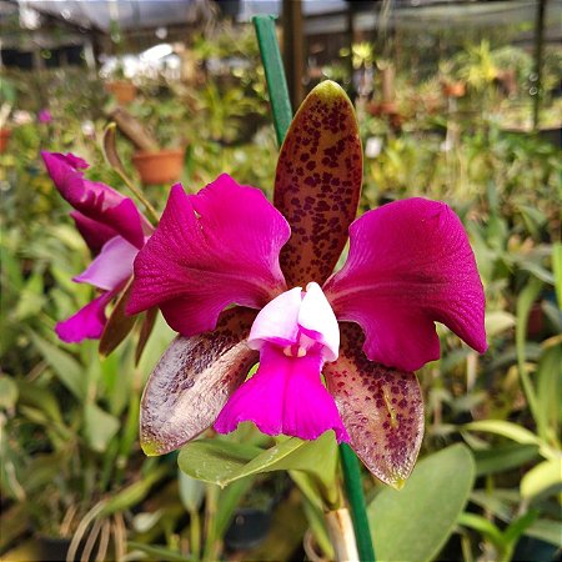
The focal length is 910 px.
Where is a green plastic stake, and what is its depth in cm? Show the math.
Position in the image: (274, 75)
Edge pixels: (264, 15), (282, 142)
Size in pixels = sqrt((282 - 264)**2 + (142 - 15)**2) = 128 px
Real size ~ 5.1 cm
Distance from the camera = focal length * real size / size in pixels = 910 * 5.1 / 128 = 36.3 cm
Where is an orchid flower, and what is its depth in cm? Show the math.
Position in the image: (300, 302)
Edge pixels: (142, 400), (453, 216)
Size in pixels = sqrt((453 - 142)**2 + (400 - 216)**2) = 361 px
Real size ~ 13.4 cm
Distance from the camera = focal length * real size / size in pixels = 910 * 13.4 / 361 = 33.8 cm
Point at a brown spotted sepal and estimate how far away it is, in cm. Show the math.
Position in the image: (319, 182)
Edge pixels: (304, 285), (331, 83)
Size in pixels = sqrt((331 - 304)**2 + (285 - 83)**2) = 204 px
Real size ~ 8.1 cm
Distance from the camera = focal length * real size / size in pixels = 910 * 8.1 / 204 = 36.1 cm
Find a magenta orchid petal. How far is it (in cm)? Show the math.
Position in the image: (410, 282)
Edge pixels: (401, 201), (419, 367)
Size in pixels = sqrt((419 - 401)**2 + (367 - 201)**2) = 167 px
Real size ~ 6.1 cm
Distance from the camera = focal length * real size / size in pixels = 910 * 6.1 / 167 = 33.2 cm
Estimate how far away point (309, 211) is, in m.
0.364
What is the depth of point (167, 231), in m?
0.317
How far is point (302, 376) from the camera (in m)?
0.325
